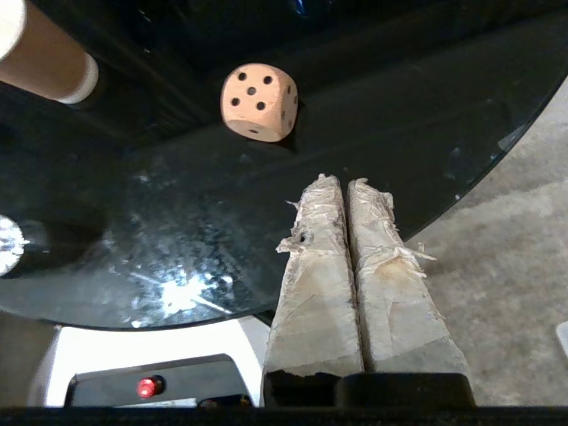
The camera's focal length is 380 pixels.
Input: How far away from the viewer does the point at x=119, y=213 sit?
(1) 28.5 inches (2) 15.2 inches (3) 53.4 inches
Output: 2
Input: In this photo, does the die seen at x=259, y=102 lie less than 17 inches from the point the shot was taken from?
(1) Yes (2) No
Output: 1
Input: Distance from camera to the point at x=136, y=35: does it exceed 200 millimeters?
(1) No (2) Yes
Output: 2
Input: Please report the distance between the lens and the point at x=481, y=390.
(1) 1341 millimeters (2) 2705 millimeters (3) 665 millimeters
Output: 3
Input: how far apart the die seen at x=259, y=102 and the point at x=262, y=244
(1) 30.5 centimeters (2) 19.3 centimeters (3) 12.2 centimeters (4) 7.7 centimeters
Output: 3
